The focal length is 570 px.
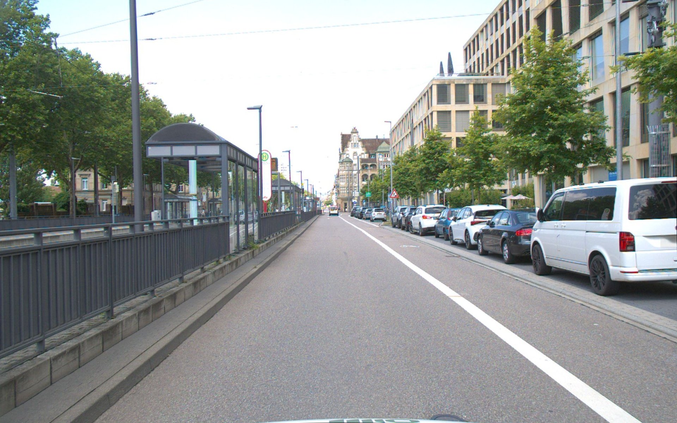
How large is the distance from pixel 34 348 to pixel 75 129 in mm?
55549

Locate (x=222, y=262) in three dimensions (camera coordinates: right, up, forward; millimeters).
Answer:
(-2508, -1076, 11768)

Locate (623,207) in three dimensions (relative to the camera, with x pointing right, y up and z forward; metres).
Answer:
(4.65, 0.01, 9.50)

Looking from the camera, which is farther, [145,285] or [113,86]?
[113,86]

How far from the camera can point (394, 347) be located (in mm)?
6395

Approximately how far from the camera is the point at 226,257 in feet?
41.1

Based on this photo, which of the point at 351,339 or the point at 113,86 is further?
the point at 113,86

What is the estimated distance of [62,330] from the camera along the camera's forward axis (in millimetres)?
4863

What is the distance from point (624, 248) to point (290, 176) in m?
28.4

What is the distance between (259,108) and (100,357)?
624 inches

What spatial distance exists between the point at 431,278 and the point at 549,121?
14324 millimetres

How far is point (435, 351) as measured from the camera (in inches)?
246

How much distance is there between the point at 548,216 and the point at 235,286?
7110 mm

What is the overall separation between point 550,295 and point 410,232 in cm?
2505

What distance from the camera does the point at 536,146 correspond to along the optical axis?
22198 millimetres

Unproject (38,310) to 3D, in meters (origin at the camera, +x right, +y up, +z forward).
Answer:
(-2.40, -0.76, 4.46)

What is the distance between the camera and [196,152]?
13026 millimetres

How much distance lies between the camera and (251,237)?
15964 mm

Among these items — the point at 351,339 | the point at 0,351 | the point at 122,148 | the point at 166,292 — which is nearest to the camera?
the point at 0,351

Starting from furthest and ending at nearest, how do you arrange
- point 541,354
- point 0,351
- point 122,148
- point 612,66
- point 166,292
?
point 122,148
point 612,66
point 166,292
point 541,354
point 0,351

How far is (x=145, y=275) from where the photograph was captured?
7.04 metres

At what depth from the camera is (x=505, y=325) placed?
303 inches
